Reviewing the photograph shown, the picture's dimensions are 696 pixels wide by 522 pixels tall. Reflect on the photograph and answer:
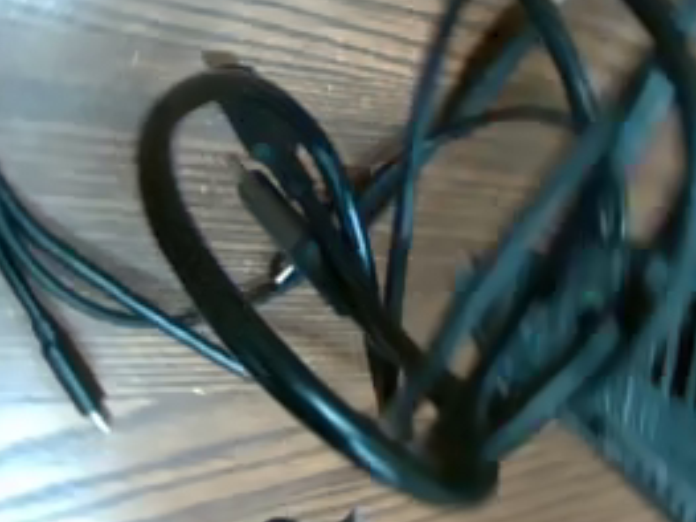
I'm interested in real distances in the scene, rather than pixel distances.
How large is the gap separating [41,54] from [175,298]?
0.078 m

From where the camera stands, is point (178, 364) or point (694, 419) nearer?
point (694, 419)

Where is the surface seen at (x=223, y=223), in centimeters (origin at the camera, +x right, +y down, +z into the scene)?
(-3.7, -1.1, 25.4)

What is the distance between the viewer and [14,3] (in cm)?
21.0

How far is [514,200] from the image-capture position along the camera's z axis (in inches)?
11.93

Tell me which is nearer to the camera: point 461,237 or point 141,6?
point 141,6

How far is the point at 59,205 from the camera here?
0.230 meters

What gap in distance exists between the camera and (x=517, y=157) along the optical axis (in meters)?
0.298

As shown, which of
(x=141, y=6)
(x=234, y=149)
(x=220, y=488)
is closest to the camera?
(x=141, y=6)

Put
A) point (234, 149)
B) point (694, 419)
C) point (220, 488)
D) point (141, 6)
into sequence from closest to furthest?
point (694, 419), point (141, 6), point (234, 149), point (220, 488)

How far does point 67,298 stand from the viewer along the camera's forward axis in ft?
0.777

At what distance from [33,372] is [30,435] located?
2.0cm

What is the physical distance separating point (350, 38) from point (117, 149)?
0.076 m

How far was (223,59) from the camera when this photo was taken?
0.239 meters

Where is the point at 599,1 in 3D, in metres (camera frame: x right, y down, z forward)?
(0.085, -0.088, 0.293)

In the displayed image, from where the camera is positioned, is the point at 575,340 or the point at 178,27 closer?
the point at 575,340

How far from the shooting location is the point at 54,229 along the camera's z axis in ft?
0.759

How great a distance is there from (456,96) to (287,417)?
0.119m

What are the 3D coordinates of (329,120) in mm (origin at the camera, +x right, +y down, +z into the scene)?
(-6, -42, 260)

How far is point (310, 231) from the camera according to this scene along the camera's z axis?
0.854ft

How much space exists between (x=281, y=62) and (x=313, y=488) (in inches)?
5.81

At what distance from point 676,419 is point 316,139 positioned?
0.138 meters

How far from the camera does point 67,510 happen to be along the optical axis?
10.23 inches
